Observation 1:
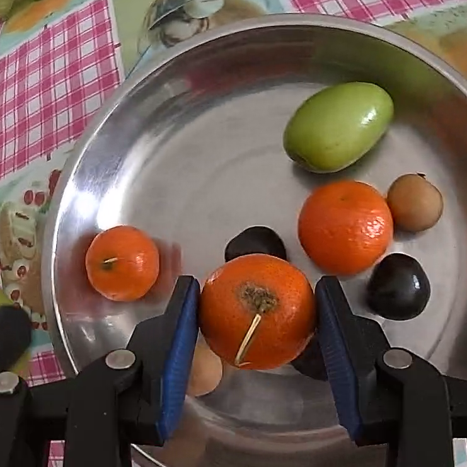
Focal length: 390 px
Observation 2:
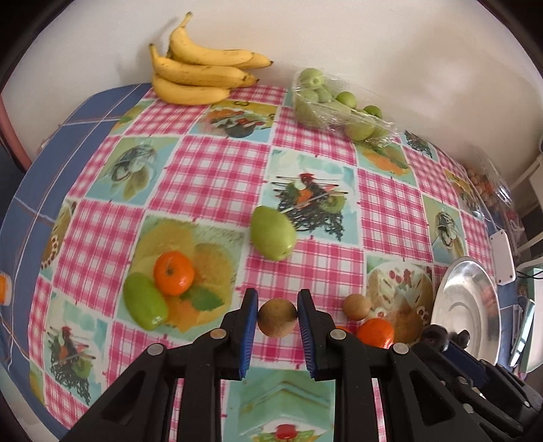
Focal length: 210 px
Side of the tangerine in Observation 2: left.
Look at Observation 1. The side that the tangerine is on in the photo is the left.
